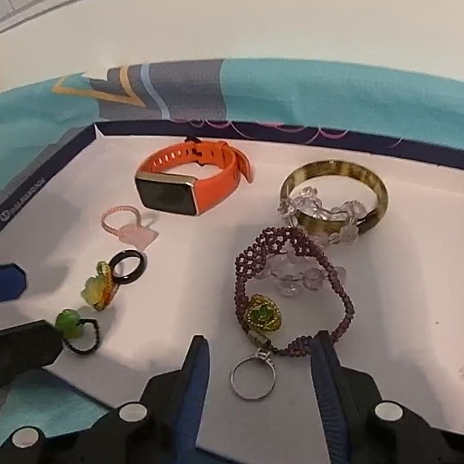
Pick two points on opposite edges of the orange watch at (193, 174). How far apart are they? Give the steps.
True span ~ 6.9 cm
Edge pixels: (141, 201), (241, 151)
Span in the image = sqrt((241 - 141)**2 + (201 - 151)**2) = 112 px
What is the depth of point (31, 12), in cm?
31.4
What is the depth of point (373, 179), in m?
0.206
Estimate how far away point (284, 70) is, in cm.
27.3
